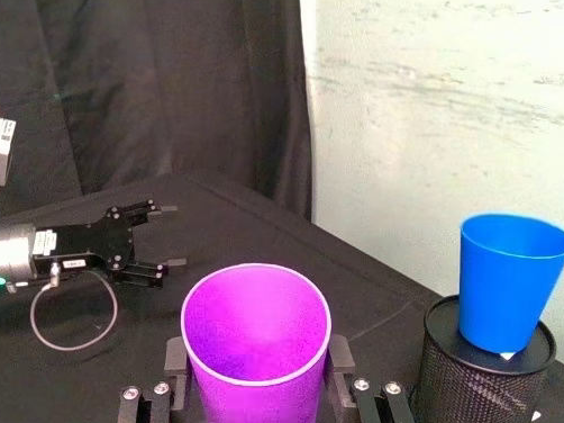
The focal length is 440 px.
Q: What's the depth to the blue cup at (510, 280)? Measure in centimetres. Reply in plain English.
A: Depth: 26.9 centimeters.
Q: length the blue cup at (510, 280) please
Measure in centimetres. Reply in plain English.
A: I'd say 9.6 centimeters.
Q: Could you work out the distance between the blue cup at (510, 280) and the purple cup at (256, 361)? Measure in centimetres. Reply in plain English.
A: Best guess: 18.5 centimeters.
